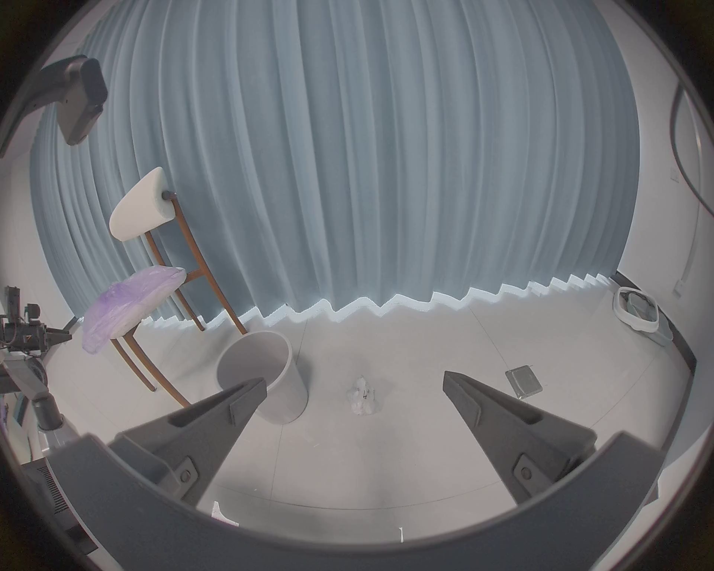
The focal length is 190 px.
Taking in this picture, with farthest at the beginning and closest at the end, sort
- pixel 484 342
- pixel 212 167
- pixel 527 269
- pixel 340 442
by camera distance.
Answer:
pixel 527 269 → pixel 484 342 → pixel 212 167 → pixel 340 442

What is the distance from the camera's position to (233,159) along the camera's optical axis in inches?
22.64

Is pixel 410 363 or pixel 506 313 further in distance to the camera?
pixel 506 313

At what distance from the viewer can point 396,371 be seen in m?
0.64

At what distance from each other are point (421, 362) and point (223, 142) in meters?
1.09

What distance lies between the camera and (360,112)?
496 mm

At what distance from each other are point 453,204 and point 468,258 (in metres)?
0.25

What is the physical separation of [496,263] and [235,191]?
1.20 m

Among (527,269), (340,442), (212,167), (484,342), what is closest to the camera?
(340,442)

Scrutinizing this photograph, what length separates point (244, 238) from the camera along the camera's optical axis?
0.73 metres

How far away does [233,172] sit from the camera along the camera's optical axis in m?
0.59

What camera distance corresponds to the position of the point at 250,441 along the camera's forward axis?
44.3 centimetres

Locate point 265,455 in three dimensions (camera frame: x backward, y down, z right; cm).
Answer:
(-41.2, 48.9, -25.7)

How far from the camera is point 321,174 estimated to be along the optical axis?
58.4cm

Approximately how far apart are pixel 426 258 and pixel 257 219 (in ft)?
2.40

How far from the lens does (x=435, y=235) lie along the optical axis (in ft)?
2.31

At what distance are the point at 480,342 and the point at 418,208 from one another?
591 mm

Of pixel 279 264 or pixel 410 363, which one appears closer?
pixel 410 363

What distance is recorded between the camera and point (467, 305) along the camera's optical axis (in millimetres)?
884

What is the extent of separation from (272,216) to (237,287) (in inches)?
18.69

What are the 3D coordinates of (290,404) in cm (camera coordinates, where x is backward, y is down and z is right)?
(-46.5, 32.7, -17.8)

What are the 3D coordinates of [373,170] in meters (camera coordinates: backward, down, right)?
(-0.581, -0.379, 0.061)
